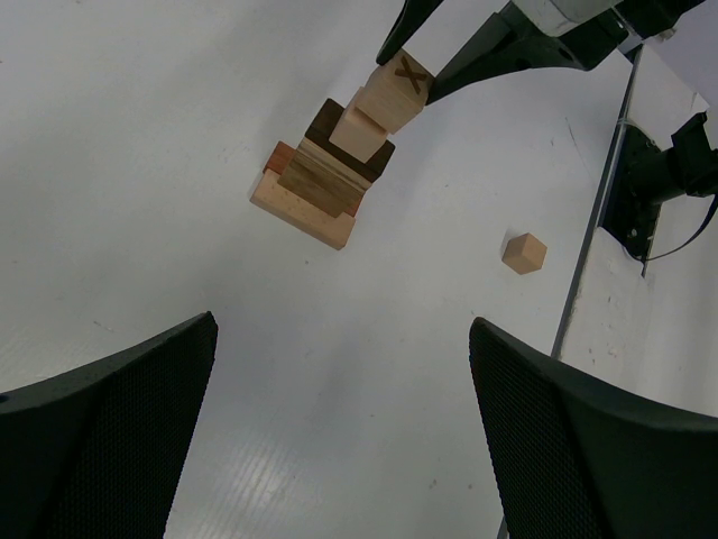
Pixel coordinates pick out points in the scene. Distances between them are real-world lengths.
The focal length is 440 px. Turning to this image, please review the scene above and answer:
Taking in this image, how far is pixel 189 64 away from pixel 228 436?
1.023 ft

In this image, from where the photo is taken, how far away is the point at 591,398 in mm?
82

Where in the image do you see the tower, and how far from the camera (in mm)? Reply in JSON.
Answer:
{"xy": [325, 185], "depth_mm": 346}

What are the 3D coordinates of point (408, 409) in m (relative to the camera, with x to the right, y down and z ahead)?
(0.046, 0.122, 0.392)

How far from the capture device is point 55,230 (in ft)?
1.011

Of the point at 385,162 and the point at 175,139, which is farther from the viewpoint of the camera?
the point at 175,139

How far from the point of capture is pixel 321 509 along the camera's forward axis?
0.341 meters

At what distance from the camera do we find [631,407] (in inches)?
3.02

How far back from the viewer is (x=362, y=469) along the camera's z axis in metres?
0.362

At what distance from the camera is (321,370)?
367mm

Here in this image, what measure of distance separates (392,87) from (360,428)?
0.266m

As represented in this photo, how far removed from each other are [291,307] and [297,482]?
13.7 cm

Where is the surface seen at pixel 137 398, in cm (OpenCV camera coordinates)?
(-5.0, 2.8, 9.8)

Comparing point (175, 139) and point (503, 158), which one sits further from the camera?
point (503, 158)

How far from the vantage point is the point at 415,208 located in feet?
1.465

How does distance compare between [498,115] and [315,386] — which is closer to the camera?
[315,386]

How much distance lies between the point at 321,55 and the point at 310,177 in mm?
174

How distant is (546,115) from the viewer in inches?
22.53
